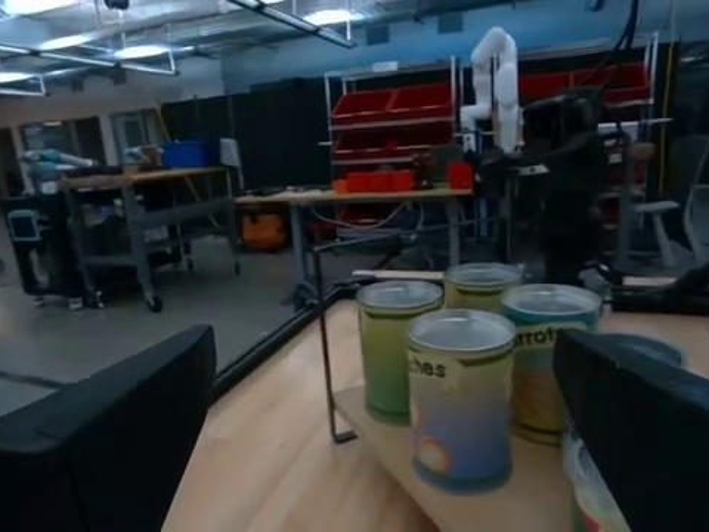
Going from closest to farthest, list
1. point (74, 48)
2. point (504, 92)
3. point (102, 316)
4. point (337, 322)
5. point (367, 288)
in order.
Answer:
1. point (367, 288)
2. point (337, 322)
3. point (504, 92)
4. point (102, 316)
5. point (74, 48)

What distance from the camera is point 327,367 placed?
454 millimetres

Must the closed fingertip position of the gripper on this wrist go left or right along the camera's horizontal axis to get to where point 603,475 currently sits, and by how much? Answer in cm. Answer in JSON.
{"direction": "right", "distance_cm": 3.8}

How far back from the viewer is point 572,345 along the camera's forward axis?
102mm

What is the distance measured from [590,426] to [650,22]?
5696 mm

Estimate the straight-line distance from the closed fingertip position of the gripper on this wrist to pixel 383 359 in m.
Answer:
0.264

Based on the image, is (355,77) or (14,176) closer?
(355,77)

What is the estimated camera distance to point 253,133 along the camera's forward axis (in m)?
4.590

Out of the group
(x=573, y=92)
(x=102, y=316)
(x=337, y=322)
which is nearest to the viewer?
(x=573, y=92)

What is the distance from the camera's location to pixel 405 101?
3.996 m

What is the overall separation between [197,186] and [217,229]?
0.519m

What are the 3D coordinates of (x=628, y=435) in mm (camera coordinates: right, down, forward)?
(49, 30, 84)

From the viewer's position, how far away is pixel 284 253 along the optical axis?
5.194m

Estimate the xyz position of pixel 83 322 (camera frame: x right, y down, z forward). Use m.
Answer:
(-2.018, 0.423, 3.531)

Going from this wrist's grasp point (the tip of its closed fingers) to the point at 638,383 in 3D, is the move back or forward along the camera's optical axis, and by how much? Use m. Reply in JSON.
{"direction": "back", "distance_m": 0.028}

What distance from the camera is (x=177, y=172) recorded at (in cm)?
392.6

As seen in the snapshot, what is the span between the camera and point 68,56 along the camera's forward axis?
528.2 cm

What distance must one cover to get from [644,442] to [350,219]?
13.525 ft

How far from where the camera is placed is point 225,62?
5.600 meters

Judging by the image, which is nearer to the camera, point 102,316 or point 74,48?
point 102,316

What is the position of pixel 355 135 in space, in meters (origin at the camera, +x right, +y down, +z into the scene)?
(0.006, -1.125, 4.132)

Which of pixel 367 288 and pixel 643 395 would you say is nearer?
pixel 643 395

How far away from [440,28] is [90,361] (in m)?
4.536

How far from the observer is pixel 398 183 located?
11.209 ft

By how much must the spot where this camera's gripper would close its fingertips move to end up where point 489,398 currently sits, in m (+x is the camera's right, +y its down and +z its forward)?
(0.069, 0.057, 0.168)

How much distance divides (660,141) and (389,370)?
14.466 ft

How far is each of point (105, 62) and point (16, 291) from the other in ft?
9.056
